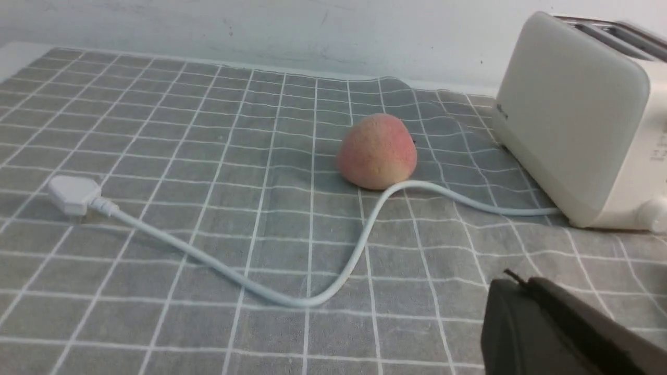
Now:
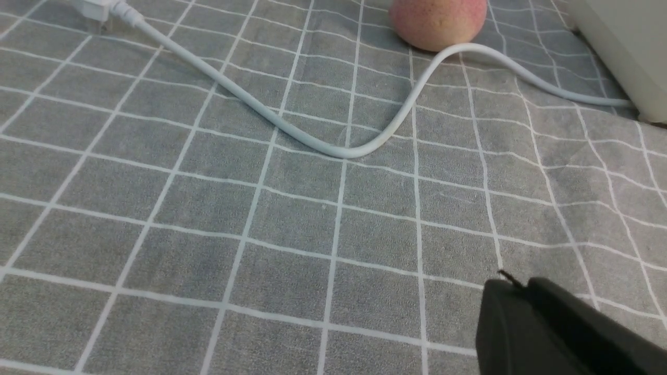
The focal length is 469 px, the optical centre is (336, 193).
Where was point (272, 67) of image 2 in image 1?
[236, 228]
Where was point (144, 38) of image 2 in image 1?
[120, 222]
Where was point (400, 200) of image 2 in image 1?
[361, 342]
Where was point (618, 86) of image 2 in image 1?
[546, 195]
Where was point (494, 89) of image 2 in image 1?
[437, 217]
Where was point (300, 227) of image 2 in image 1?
out of view
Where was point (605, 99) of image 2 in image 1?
[537, 210]
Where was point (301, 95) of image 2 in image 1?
[264, 251]
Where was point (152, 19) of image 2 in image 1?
[127, 200]
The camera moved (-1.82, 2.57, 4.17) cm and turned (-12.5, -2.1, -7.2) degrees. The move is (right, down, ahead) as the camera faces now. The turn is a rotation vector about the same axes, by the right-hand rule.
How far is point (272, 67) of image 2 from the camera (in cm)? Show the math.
In image 1: (236, 228)
Lens distortion: small
With the camera's turn undone = (236, 228) rotated by (12.5, 2.1, 7.2) degrees = (256, 114)
Disparity in y = 114 - 67 = 47 px
Pixels from centre = 114 - 193 = -79 px
Depth = (focal length * move down - pixels from centre * move ahead) / disparity = (469 * 2.57 - (-79) * 4.17) / 47 = (1205.33 - (-329.43)) / 47 = 1534.76 / 47 = 32.7 cm
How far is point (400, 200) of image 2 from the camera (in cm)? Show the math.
In image 1: (361, 342)
Lens distortion: small
With the camera's turn undone = (361, 342) rotated by (12.5, 2.1, 7.2) degrees = (365, 238)
Disparity in y = 238 - 200 = 38 px
Pixels from centre = 238 - 193 = 45 px
Depth = (focal length * move down - pixels from centre * move ahead) / disparity = (469 * 2.57 - 45 * 4.17) / 38 = (1205.33 - 187.65) / 38 = 1017.68 / 38 = 26.8 cm
